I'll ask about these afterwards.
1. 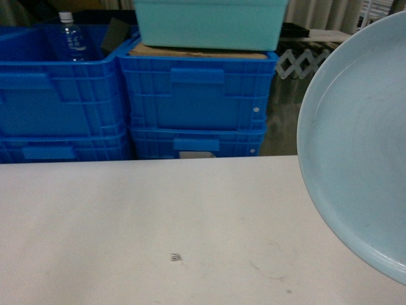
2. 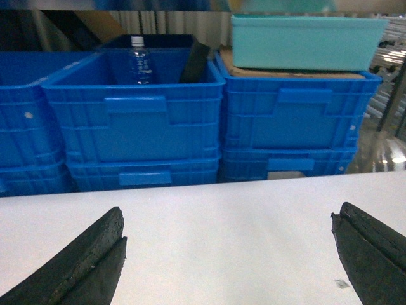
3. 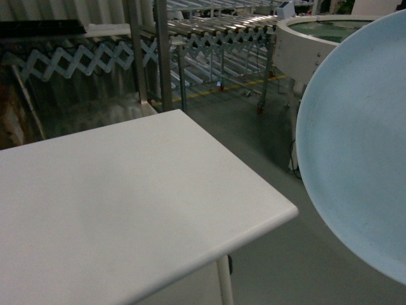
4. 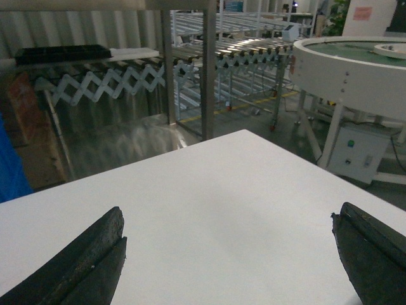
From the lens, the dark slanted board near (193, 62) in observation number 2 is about 0.614 m away.
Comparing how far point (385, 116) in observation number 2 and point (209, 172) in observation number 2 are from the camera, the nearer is point (209, 172) in observation number 2.
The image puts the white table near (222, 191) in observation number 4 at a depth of 0.516 m.
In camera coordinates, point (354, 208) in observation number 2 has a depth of 0.091 m.
